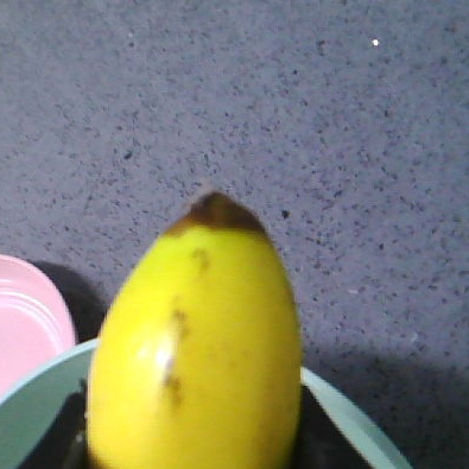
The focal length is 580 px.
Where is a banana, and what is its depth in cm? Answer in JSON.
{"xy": [195, 386], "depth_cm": 8.0}
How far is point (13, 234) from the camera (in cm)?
41.4
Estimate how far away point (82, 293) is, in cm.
35.8
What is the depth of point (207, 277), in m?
0.09
